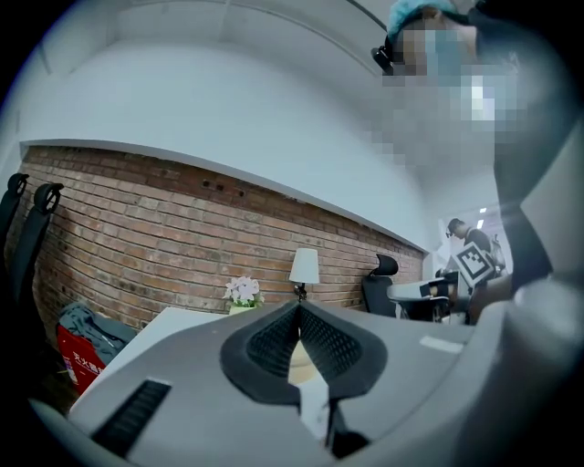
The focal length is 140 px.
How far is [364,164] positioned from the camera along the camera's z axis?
3.724 ft

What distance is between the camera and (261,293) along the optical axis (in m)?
0.686

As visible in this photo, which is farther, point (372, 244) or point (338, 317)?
point (372, 244)

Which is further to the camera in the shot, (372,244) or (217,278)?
(372,244)

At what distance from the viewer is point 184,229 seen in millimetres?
562

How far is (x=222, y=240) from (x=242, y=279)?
8.57 inches

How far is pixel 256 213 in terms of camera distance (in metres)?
0.745

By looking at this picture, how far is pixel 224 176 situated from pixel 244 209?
219 mm

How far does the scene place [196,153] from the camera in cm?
50.2

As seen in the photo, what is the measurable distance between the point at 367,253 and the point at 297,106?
1.373 meters

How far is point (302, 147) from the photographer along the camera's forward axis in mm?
800

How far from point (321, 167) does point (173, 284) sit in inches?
41.55

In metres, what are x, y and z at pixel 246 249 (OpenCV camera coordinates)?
(-0.246, 0.083, 0.691)

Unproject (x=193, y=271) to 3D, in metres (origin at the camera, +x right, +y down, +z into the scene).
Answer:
(-0.472, 0.179, 0.555)

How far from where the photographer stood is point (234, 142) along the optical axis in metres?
0.597

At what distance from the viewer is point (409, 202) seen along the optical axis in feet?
5.251

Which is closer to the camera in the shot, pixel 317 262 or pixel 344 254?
pixel 317 262
